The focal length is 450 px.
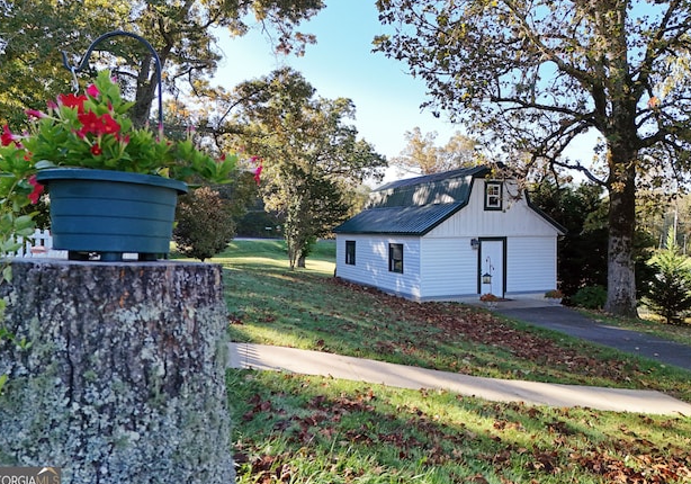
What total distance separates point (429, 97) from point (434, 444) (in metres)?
10.1

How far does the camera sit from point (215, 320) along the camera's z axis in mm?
1687

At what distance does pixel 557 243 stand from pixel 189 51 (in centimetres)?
1620

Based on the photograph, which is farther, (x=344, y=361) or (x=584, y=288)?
(x=584, y=288)

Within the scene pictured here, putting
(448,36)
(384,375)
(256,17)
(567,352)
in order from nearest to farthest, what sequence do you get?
1. (384,375)
2. (567,352)
3. (448,36)
4. (256,17)

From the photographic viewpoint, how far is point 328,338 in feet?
23.9

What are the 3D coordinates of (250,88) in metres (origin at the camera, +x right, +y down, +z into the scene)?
(-3.64, -5.87, 17.02)

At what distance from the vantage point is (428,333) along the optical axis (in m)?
9.00

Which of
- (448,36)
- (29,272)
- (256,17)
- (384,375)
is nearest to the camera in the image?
(29,272)

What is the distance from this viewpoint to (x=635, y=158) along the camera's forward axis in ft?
39.0

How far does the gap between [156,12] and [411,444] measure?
13312 mm

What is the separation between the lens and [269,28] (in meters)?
15.6

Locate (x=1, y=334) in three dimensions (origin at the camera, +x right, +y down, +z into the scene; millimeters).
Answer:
(-1094, 296, 1419)

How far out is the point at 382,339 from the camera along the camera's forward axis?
7829mm

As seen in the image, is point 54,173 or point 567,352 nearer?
point 54,173

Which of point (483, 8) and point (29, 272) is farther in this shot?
point (483, 8)

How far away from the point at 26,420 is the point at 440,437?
3.29 metres

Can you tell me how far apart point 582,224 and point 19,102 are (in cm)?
1925

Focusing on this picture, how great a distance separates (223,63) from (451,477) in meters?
17.0

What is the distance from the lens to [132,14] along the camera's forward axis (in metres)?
13.8

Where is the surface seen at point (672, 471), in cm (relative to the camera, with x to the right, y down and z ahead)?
(279, 195, 381)

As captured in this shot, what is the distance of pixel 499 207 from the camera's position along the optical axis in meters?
16.0

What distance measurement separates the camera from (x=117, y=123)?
1.59m
